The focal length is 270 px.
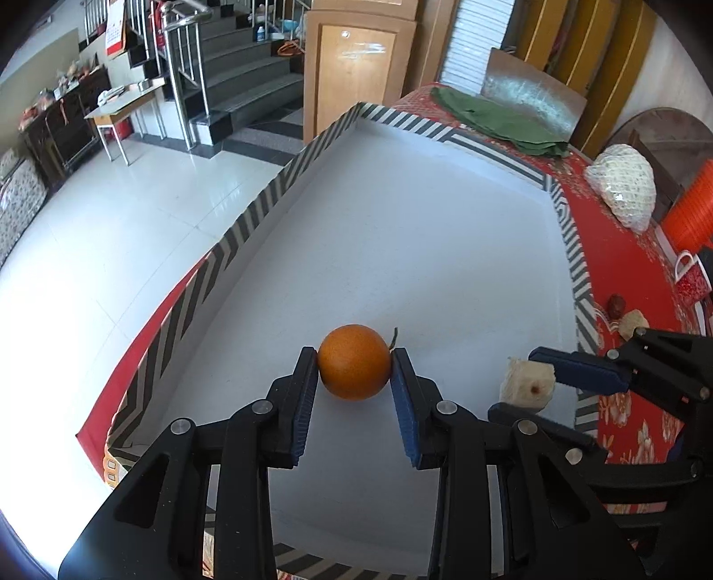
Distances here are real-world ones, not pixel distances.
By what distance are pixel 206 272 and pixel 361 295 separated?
84 millimetres

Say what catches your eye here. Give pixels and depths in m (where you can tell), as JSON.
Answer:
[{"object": "green cloth", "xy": [499, 120], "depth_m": 0.324}, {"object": "orange container", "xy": [690, 209]}, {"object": "big shallow tray", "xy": [445, 223], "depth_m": 0.196}, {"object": "white mesh bag", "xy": [624, 187]}]

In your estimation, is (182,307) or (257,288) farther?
(257,288)

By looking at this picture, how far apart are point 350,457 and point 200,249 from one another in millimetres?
1220

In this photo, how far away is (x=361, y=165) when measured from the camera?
0.217 metres

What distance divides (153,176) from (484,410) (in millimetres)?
2006

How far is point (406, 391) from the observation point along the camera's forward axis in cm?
8.9

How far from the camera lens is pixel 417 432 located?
0.236ft

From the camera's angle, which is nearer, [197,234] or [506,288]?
[506,288]

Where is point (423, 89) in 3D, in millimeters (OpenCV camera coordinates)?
(128, -371, 394)

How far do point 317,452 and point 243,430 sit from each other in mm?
59

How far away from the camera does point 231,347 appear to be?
0.132 meters

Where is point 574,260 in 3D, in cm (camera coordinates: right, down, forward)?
(16.9, -2.4, 15.9)

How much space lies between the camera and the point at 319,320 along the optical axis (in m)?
0.146

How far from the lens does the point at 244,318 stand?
14.0cm

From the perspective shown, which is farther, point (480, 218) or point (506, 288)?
point (480, 218)

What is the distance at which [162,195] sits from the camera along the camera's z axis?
124.6 centimetres

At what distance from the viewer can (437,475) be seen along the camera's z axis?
0.358ft
